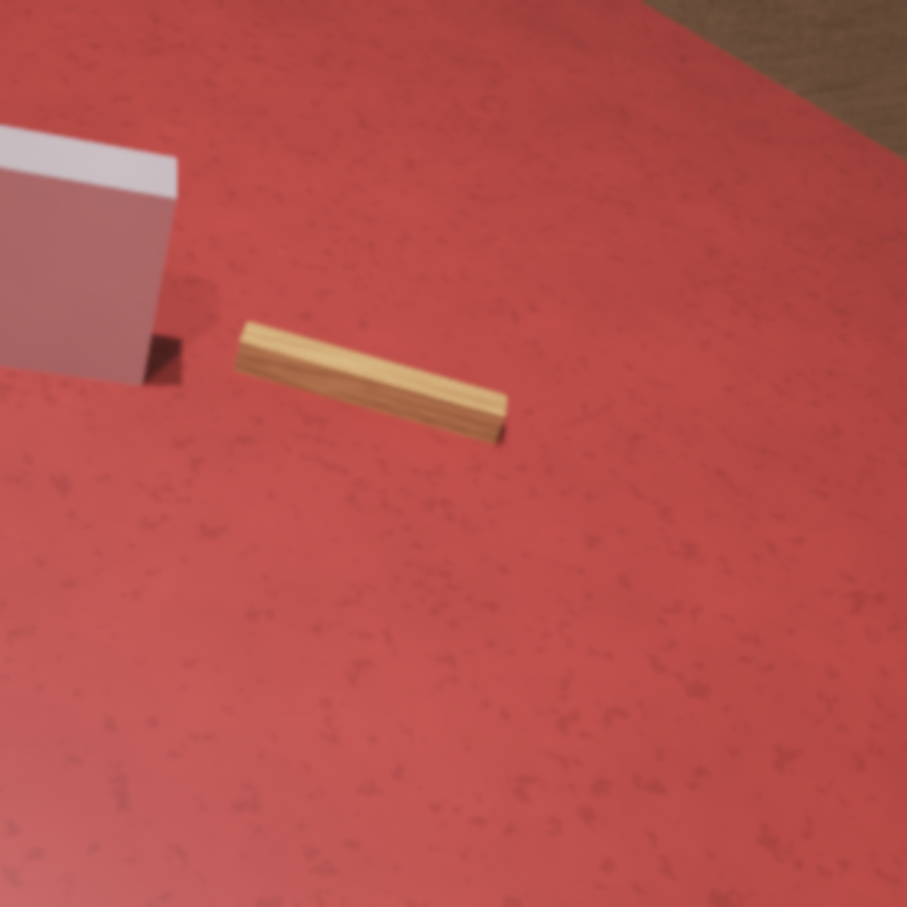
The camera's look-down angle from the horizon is 35 deg.
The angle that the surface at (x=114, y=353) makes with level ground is 90 deg.
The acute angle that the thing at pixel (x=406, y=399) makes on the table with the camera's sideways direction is 5 deg.
